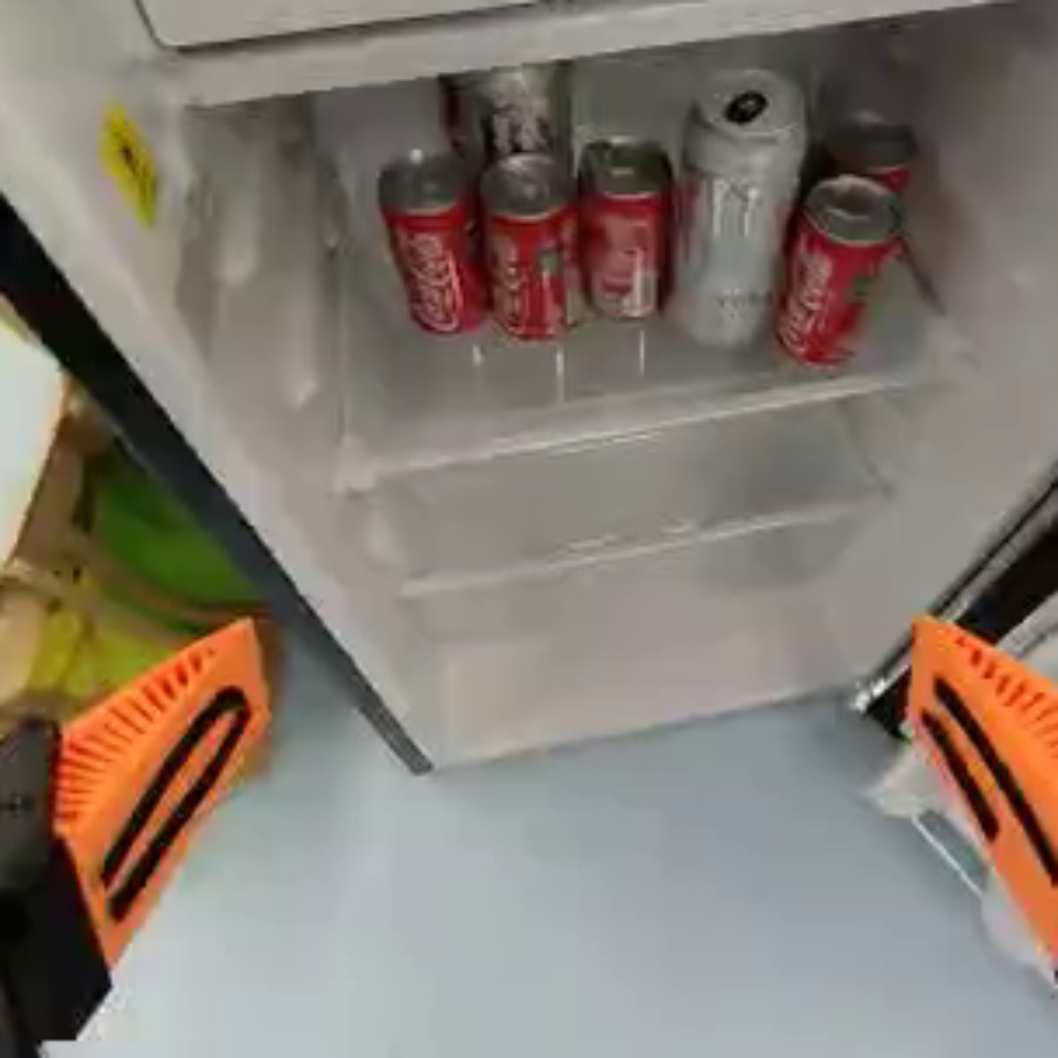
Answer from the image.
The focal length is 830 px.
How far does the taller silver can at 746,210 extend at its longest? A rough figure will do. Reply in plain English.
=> I'd guess 6 inches.
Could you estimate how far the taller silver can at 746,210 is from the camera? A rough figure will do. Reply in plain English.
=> It's about 17 inches away.
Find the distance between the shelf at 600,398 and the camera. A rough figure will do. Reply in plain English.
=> 19 inches, roughly.
